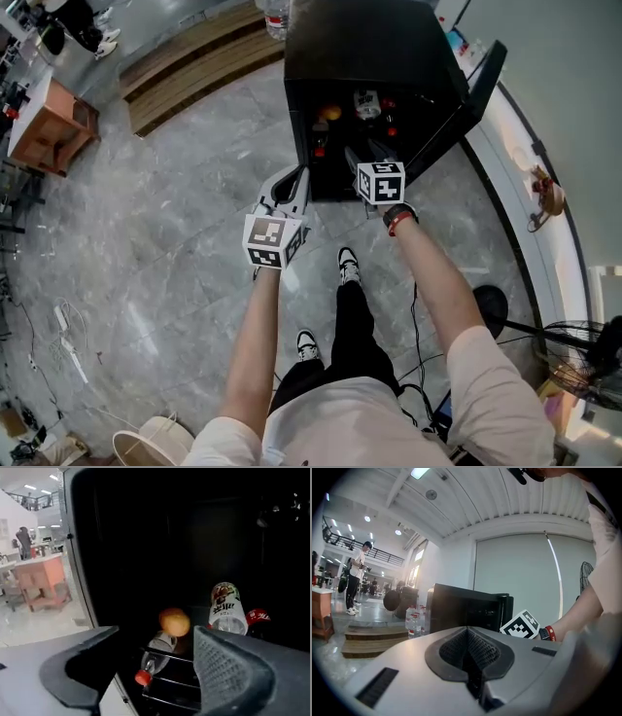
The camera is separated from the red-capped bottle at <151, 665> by 36 centimetres.
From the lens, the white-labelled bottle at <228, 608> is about 31 centimetres away.
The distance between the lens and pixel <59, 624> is 178 centimetres.
